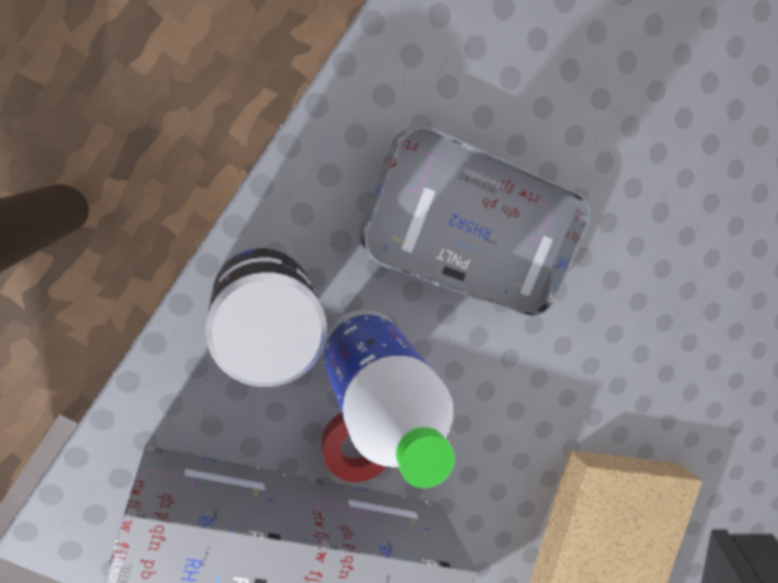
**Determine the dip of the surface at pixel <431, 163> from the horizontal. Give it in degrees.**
0

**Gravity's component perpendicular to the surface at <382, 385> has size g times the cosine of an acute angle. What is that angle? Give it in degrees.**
64

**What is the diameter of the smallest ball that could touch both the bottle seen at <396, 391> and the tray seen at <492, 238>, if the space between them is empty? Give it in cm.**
3.9

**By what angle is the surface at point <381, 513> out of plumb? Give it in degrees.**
0

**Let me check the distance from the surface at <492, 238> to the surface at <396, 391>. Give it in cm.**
20.9

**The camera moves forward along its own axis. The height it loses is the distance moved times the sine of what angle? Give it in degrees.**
73

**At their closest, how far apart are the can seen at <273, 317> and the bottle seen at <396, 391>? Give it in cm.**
2.1

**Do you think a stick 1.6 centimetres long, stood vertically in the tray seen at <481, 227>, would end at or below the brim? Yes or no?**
Yes

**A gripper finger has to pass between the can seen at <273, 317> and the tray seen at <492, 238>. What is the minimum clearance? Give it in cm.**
4.8

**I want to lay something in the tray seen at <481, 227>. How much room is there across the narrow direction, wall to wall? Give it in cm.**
10.4

